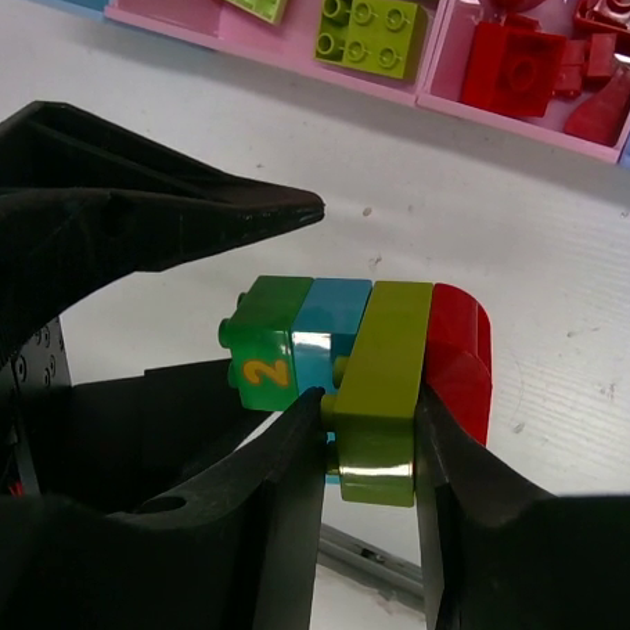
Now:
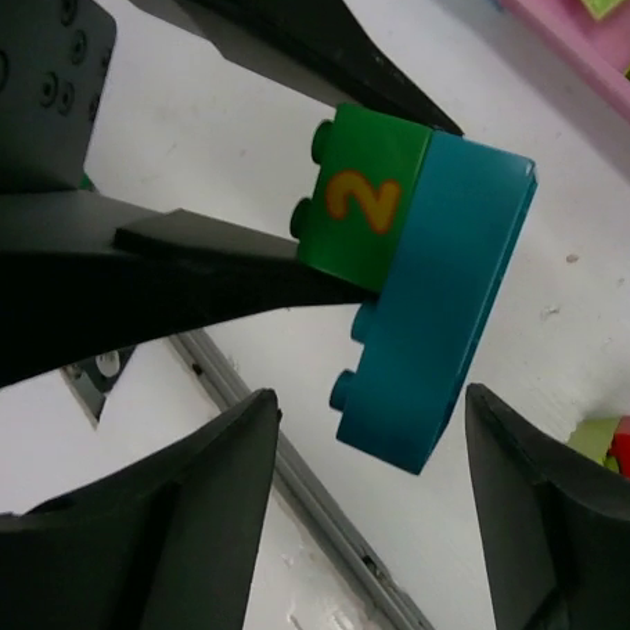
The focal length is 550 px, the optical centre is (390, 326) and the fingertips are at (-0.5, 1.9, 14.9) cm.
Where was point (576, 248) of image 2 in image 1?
[366, 202]
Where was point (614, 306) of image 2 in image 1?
[417, 229]
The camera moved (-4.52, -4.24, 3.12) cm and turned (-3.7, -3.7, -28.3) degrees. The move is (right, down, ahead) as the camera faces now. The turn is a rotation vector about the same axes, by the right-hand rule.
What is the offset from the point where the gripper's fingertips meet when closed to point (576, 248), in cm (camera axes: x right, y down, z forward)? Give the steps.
Same point in image 1: (366, 202)
Lens distortion: small
With the camera's turn undone = (366, 202) rotated by (3.7, 3.7, 28.3) degrees = (472, 177)
Shift in x = 472 − 576 = -104 px
Pixels from centre = 472 − 390 = 82 px
Depth = (focal length × move right − pixels from centre × move ahead) / shift = (550 × (-4.52) − 82 × 3.12) / (-104) = (-2486 − 255.84) / (-104) = -2741.84 / (-104) = 26.4 cm
Right of the camera = (x − centre x) × depth / focal length = (576 − 390) × 26.4 / 550 = 8.9 cm
Down from the camera = (y − centre y) × depth / focal length = (248 − 326) × 26.4 / 550 = -3.7 cm
From the fingertips = (right, down, depth) − fingertips = (8.9, -3.7, 26.4) − (-0.5, 1.9, 14.9) = (9.4, -5.6, 11.5) cm
Would closing now pinch that exact spot? no
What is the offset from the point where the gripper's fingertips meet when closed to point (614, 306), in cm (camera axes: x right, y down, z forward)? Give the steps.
Same point in image 1: (417, 229)
Lens distortion: small
With the camera's turn undone = (417, 229) rotated by (3.7, 3.7, 28.3) degrees = (504, 226)
Shift in x = 504 − 614 = -110 px
Pixels from centre = 504 − 390 = 114 px
Depth = (focal length × move right − pixels from centre × move ahead) / shift = (550 × (-4.52) − 114 × 3.12) / (-110) = (-2486 − 355.68) / (-110) = -2841.68 / (-110) = 25.8 cm
Right of the camera = (x − centre x) × depth / focal length = (614 − 390) × 25.8 / 550 = 10.5 cm
Down from the camera = (y − centre y) × depth / focal length = (306 − 326) × 25.8 / 550 = -0.9 cm
From the fingertips = (right, down, depth) − fingertips = (10.5, -0.9, 25.8) − (-0.5, 1.9, 14.9) = (11.0, -2.8, 10.9) cm
Would closing now pinch that exact spot? no
